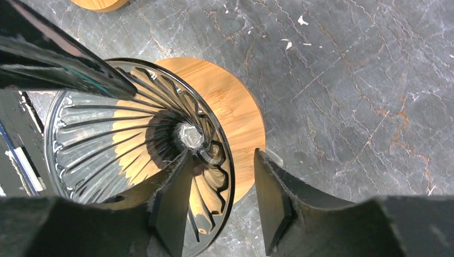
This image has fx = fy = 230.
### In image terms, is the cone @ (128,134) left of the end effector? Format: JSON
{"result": true}

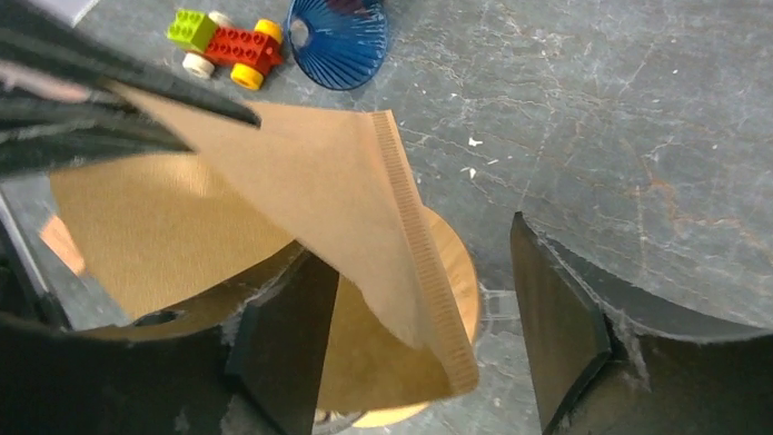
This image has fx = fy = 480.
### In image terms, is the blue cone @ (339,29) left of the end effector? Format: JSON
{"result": true}

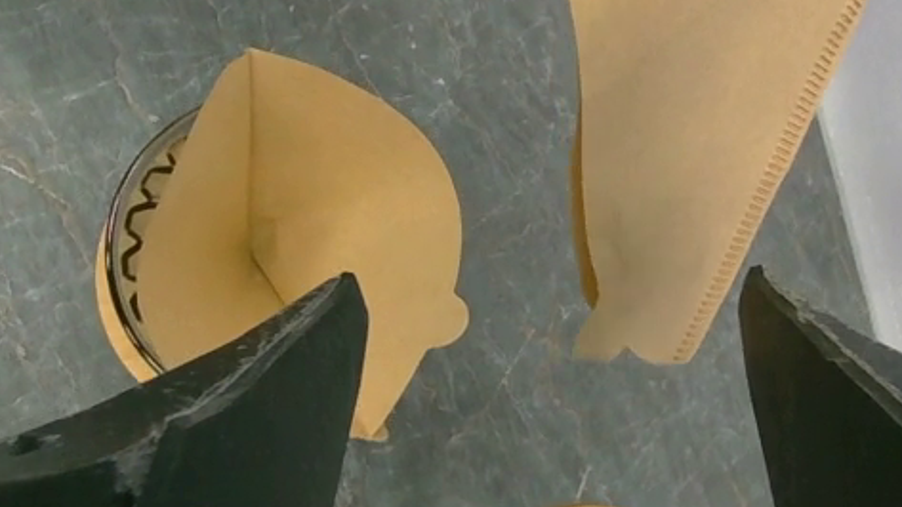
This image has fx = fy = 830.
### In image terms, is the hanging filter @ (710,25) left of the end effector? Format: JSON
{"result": false}

